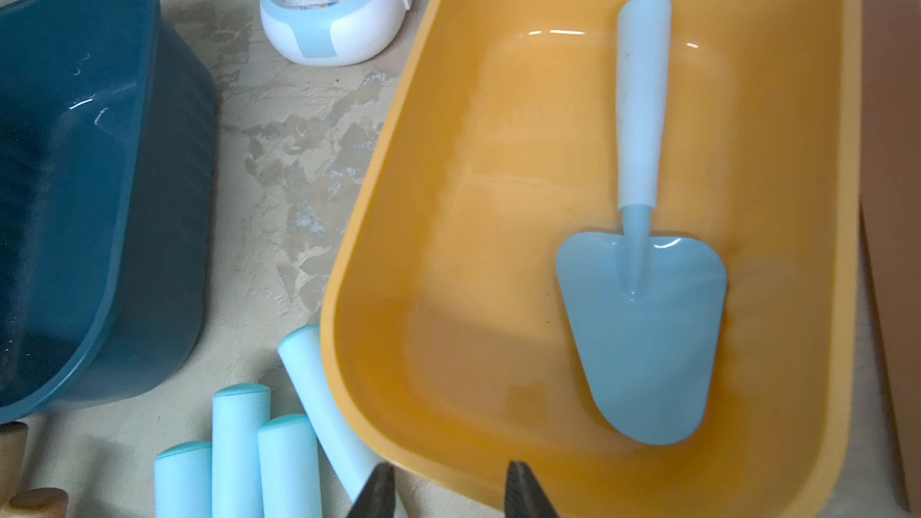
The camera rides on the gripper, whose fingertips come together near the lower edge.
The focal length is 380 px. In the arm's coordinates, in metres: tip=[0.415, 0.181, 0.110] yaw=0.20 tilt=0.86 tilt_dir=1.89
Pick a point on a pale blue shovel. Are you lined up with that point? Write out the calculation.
Pale blue shovel: at (641, 285)
Where the gripper would land if lowered vertically: (462, 485)
Error right in the picture ~ 0.078 m
Error up in the picture ~ 0.074 m
Picture right, in the arm's axes = (cos(yaw), sin(yaw)) = (cos(0.20), sin(0.20)) = (0.980, 0.199)
Picture up, in the arm's axes = (-sin(yaw), cos(yaw)) = (-0.199, 0.980)
Move = error right * picture right + error up * picture up = 0.078 * (0.980, 0.199) + 0.074 * (-0.199, 0.980) = (0.062, 0.088) m
Goal = tip + move = (0.415, 0.181) + (0.062, 0.088) = (0.477, 0.269) m
Length of the move = sqrt(0.062**2 + 0.088**2) = 0.108 m
Lined up (within 0.02 m)? 0.108 >= 0.02, so no
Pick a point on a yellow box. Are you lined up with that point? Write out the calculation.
Yellow box: at (449, 346)
Where the gripper would land if lowered vertically: (462, 485)
Error right in the picture ~ -0.013 m
Error up in the picture ~ 0.054 m
Picture right, in the arm's axes = (cos(yaw), sin(yaw)) = (cos(0.20), sin(0.20)) = (0.980, 0.199)
Picture up, in the arm's axes = (-sin(yaw), cos(yaw)) = (-0.199, 0.980)
Move = error right * picture right + error up * picture up = -0.013 * (0.980, 0.199) + 0.054 * (-0.199, 0.980) = (-0.023, 0.050) m
Goal = tip + move = (0.415, 0.181) + (-0.023, 0.050) = (0.392, 0.231) m
Length of the move = sqrt((-0.023)**2 + 0.050**2) = 0.055 m
Lined up (within 0.02 m)? 0.055 >= 0.02, so no
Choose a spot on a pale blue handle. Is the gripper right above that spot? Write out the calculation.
Pale blue handle: at (645, 14)
Where the gripper would land if lowered vertically: (462, 485)
Error right in the picture ~ 0.093 m
Error up in the picture ~ 0.196 m
Picture right, in the arm's axes = (cos(yaw), sin(yaw)) = (cos(0.20), sin(0.20)) = (0.980, 0.199)
Picture up, in the arm's axes = (-sin(yaw), cos(yaw)) = (-0.199, 0.980)
Move = error right * picture right + error up * picture up = 0.093 * (0.980, 0.199) + 0.196 * (-0.199, 0.980) = (0.052, 0.211) m
Goal = tip + move = (0.415, 0.181) + (0.052, 0.211) = (0.467, 0.392) m
Length of the move = sqrt(0.052**2 + 0.211**2) = 0.217 m
Lined up (within 0.02 m)? 0.217 >= 0.02, so no
